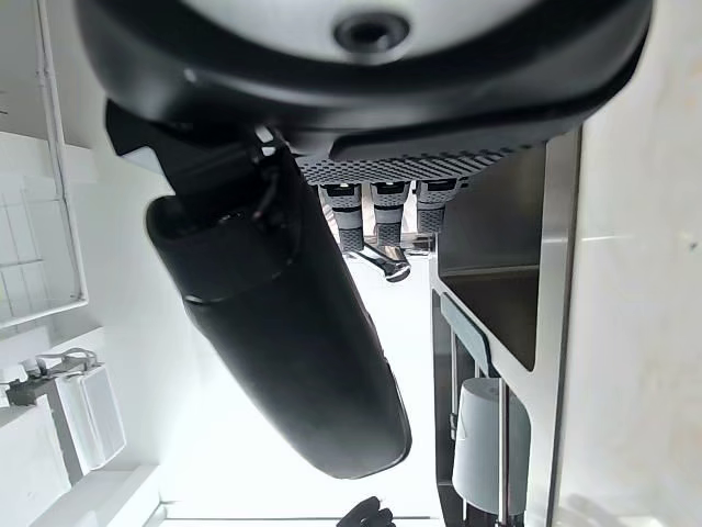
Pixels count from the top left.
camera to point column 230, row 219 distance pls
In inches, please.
In camera coordinates, point column 230, row 219 has a depth of 2.1 inches.
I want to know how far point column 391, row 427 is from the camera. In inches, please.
Point column 391, row 427 sits 3.4 inches from the camera.
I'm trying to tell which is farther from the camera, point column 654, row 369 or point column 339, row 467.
Between point column 654, row 369 and point column 339, row 467, the one lying at greater depth is point column 654, row 369.
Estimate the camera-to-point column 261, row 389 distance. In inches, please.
Point column 261, row 389 sits 2.8 inches from the camera.
